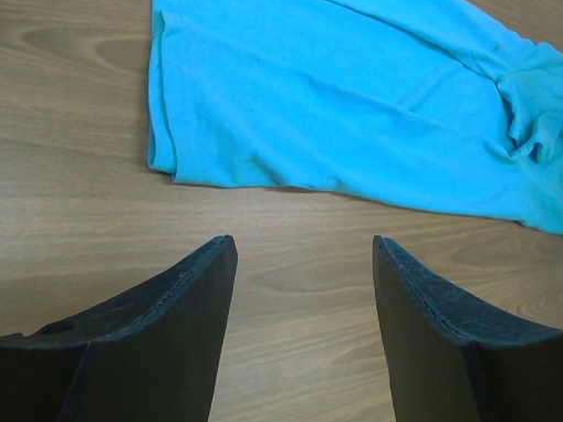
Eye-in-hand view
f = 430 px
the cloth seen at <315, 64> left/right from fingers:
0.003 meters to the right
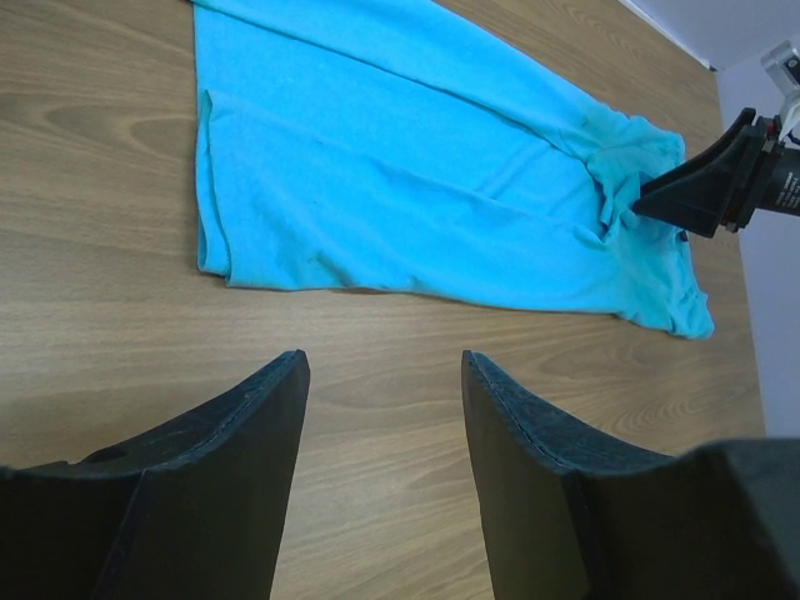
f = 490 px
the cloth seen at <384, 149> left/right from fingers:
0.007 meters to the left
